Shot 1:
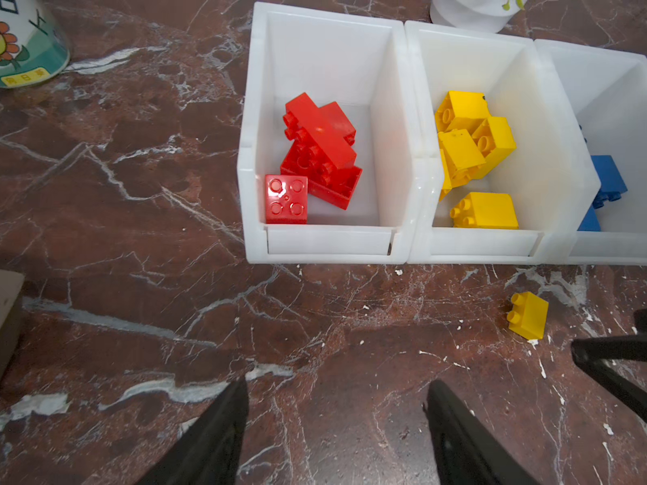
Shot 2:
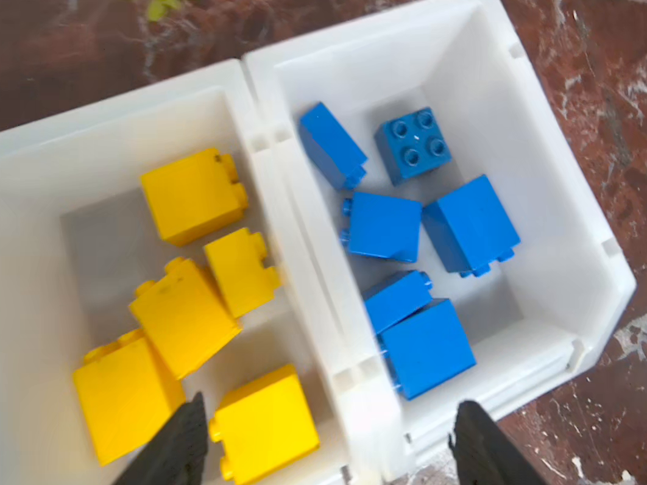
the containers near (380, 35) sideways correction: Right by 0.024 m.
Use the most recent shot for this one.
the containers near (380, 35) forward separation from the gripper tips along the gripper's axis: 0.125 m.
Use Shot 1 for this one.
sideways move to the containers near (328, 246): Left by 0.004 m.
